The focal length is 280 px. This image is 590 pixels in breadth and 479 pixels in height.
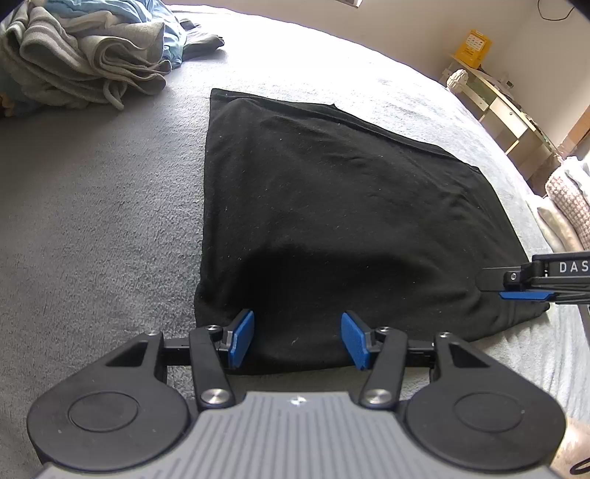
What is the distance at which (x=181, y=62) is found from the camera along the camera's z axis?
300 mm

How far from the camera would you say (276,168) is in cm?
21.3

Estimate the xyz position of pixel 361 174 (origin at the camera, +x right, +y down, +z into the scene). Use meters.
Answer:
(0.061, -0.074, 0.250)

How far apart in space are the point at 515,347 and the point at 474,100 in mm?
1611

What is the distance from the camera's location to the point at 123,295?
134 millimetres

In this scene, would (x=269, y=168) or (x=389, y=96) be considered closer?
(x=269, y=168)

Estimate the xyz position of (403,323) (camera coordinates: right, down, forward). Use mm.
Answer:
(77, 51, 185)

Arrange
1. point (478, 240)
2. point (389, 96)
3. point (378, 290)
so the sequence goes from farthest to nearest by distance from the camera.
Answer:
point (389, 96) → point (478, 240) → point (378, 290)

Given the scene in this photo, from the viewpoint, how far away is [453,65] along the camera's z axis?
1.248m

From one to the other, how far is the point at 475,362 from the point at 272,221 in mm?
145

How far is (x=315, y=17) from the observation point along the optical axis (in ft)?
3.561

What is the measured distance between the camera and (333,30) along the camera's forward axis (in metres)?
1.158

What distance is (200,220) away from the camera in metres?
0.177

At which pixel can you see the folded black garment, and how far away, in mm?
(332, 221), 202 mm

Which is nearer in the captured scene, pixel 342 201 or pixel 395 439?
pixel 395 439

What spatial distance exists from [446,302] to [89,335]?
261mm

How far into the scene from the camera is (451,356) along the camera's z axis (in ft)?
0.245

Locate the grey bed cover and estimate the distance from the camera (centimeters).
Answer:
[92,221], 14.7 centimeters

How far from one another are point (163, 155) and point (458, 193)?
346 millimetres
